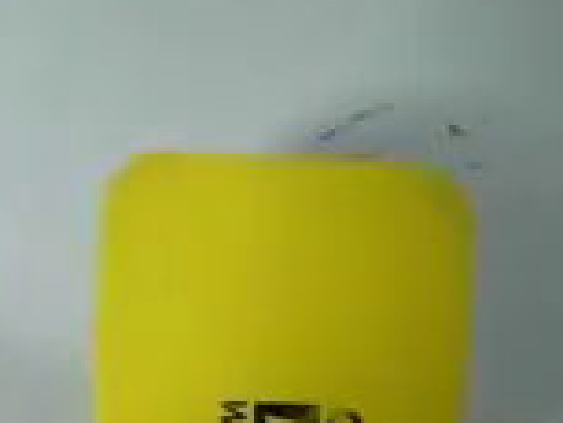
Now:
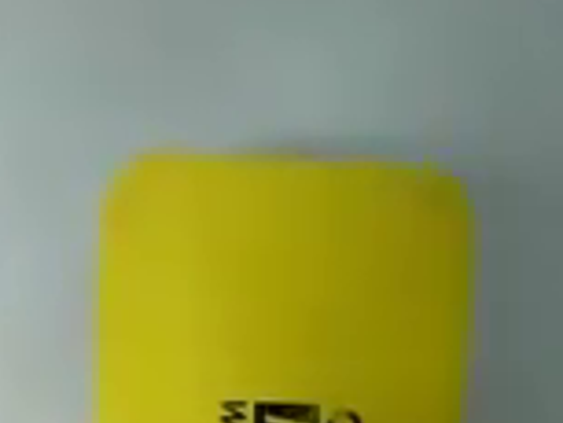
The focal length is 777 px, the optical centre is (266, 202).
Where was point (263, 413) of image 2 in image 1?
moved
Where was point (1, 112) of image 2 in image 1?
out of view
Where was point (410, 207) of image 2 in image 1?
moved
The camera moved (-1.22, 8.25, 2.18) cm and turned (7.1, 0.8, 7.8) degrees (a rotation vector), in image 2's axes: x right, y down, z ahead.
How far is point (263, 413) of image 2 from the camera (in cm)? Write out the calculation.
Match in image 1: it moved, so can't triangulate
Depth ≈ 10.0 cm
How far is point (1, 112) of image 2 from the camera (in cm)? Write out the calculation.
Match in image 1: out of view, so can't triangulate
Depth ≈ 14.1 cm
